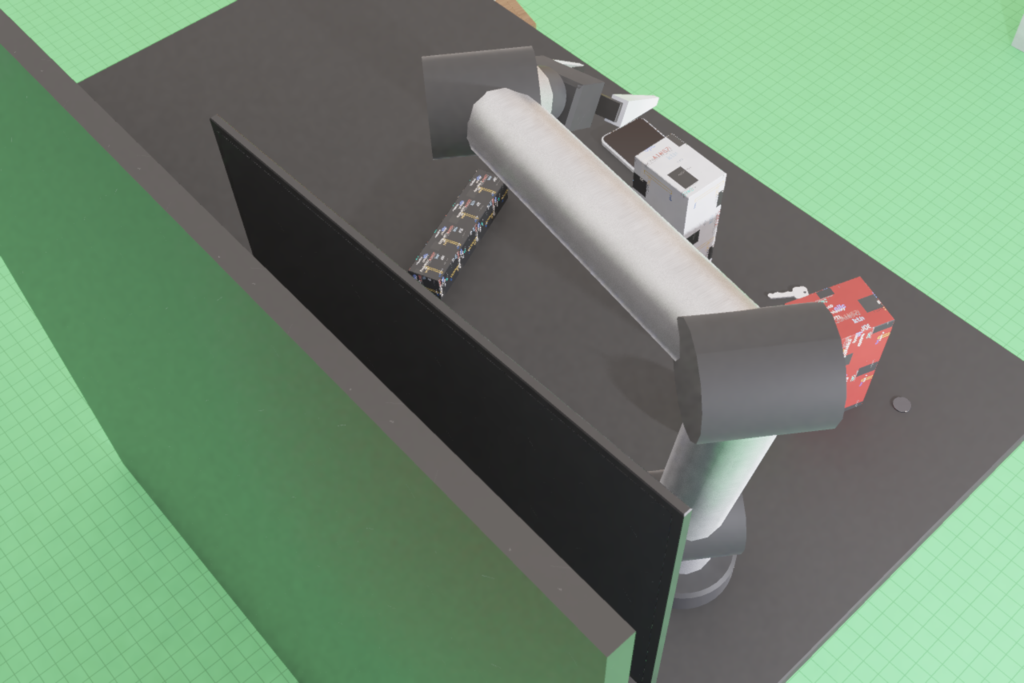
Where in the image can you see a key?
(794,293)

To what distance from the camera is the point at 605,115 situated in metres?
1.166

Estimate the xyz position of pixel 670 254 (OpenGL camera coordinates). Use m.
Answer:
(0.118, 0.065, -0.851)

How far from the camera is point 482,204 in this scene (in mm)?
1500

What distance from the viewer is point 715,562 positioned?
3.910 feet

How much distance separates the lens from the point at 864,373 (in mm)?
1283

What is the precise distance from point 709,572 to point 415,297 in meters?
0.511

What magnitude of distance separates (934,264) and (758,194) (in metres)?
1.253

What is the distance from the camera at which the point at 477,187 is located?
1.519 metres

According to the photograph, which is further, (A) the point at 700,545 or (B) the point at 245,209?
(A) the point at 700,545

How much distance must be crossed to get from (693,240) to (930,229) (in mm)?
1515

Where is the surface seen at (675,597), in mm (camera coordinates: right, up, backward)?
(169, -264, -1174)

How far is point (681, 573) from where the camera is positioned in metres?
1.184

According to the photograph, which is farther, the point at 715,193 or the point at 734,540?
the point at 715,193

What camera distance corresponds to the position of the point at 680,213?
4.420 feet

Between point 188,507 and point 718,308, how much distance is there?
4.005ft

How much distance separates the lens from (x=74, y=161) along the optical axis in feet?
2.922

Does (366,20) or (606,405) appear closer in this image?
(606,405)
